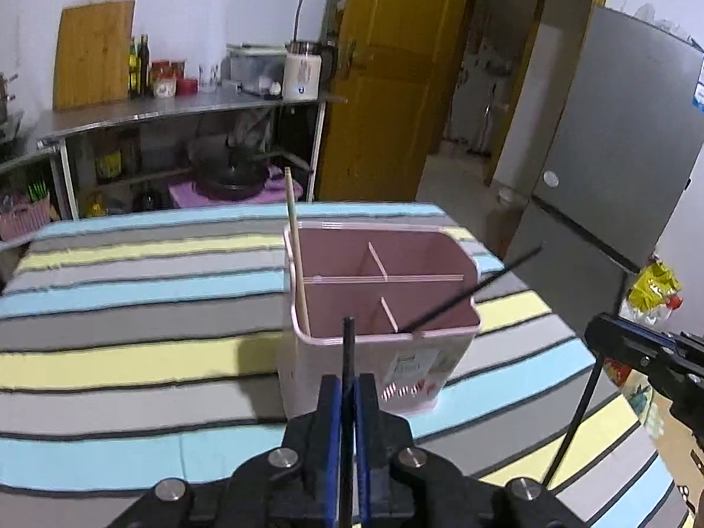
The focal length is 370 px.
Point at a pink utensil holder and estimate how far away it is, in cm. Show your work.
Position in the image: (374, 275)
Endpoints: (379, 225), (379, 393)
Size in pixels = 393 − 225 = 168 px
Physical size ≈ 13.7 cm
Distance = focal length × physical size ÷ size in pixels = 370 × 13.7 ÷ 168 = 30.2 cm
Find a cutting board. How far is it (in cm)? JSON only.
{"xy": [90, 71], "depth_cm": 95.4}
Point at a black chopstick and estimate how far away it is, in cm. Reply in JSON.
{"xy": [444, 307], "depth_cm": 23.3}
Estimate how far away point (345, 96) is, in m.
1.489
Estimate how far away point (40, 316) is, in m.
0.309
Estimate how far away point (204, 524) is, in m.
0.060
